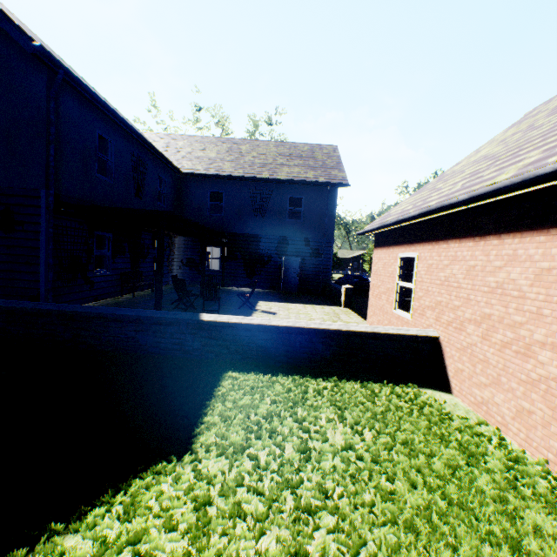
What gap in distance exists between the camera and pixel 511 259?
3842 mm

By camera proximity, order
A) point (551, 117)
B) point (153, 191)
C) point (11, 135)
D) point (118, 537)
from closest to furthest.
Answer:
point (118, 537) < point (551, 117) < point (11, 135) < point (153, 191)

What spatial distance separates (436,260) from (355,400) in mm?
3378

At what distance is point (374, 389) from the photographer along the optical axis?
4.59 m

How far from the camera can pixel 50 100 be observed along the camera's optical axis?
762cm

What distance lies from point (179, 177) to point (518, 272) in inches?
701

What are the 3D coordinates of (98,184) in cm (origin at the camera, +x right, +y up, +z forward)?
(-643, 335, 996)

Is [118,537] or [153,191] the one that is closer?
[118,537]

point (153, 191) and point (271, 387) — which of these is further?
point (153, 191)

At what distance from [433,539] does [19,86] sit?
40.0 ft

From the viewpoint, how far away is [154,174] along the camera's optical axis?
14156 mm

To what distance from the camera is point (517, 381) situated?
11.9 feet

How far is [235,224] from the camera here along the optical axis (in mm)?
17688

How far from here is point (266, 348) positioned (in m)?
5.44

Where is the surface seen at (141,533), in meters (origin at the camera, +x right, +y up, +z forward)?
(-0.99, -1.84, 2.01)

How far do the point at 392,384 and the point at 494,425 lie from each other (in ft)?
4.84

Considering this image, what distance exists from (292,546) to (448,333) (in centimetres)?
442

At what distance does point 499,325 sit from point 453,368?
1.30 m

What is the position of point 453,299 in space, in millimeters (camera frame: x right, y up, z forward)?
(3163, -385, 5023)

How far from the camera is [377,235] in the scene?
30.3 ft

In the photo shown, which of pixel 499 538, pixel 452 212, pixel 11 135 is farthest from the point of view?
pixel 11 135

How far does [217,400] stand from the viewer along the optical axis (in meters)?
3.89

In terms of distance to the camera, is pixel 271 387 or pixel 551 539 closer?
pixel 551 539
